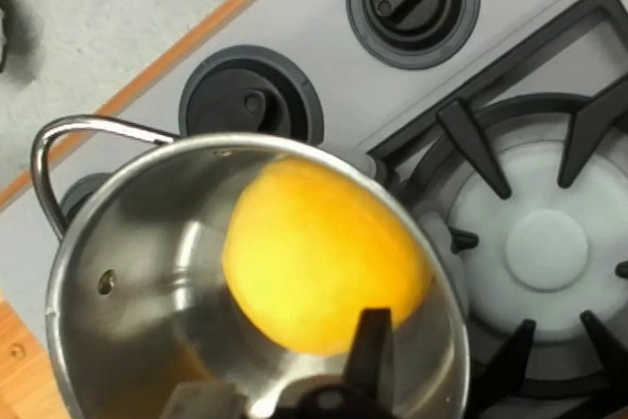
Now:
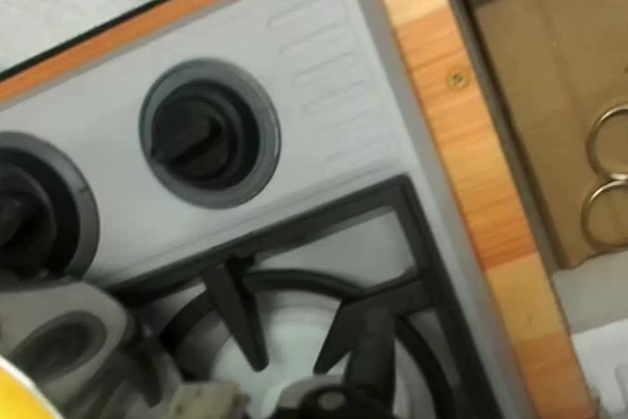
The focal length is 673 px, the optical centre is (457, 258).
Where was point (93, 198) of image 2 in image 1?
[313, 88]
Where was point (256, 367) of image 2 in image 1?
[503, 195]
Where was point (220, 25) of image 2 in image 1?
out of view
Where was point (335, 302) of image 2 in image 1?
[563, 119]
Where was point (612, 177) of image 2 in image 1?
out of view
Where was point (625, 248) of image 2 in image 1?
out of view
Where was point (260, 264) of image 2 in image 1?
[478, 110]
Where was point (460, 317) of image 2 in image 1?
out of view
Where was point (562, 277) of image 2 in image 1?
out of view
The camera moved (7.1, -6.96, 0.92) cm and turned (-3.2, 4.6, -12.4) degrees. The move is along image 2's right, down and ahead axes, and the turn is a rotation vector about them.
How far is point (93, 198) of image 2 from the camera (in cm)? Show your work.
In image 1: (313, 88)
Lens distortion: small
Corrected for the turn = (313, 88) rotated by (3.2, -4.6, 12.4) degrees = (299, 10)
Disparity in x = 299 − 93 = 206 px
Pixels from centre = 299 − 457 = -158 px
Depth = (focal length × move right − pixels from centre × move ahead) / disparity = (673 × 7.1 − (-158) × 0.92) / 206 = (4778.3 − (-145.36)) / 206 = 4923.66 / 206 = 23.9 cm
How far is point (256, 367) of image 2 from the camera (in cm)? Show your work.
In image 1: (503, 195)
Lens distortion: small
Corrected for the turn = (503, 195) rotated by (3.2, -4.6, 12.4) degrees = (466, 163)
Disparity in x = 466 − 256 = 210 px
Pixels from centre = 466 − 457 = 9 px
Depth = (focal length × move right − pixels from centre × move ahead) / disparity = (673 × 7.1 − 9 × 0.92) / 210 = (4778.3 − 8.28) / 210 = 4770.02 / 210 = 22.7 cm
